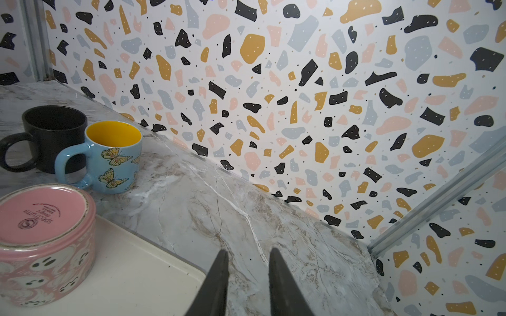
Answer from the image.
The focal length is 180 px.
How far must I push the gripper forward so the fingertips line up with the pink mug near column 46, row 213 (cm)? Round it. Use a full sentence.
The gripper's remaining advance to be level with the pink mug near column 46, row 213 is 9 centimetres.
Could you estimate how far the blue butterfly mug near column 108, row 156 is from the camera (cm)? Round it. Use a full sentence.
The z-distance from the camera to the blue butterfly mug near column 108, row 156 is 31 centimetres.
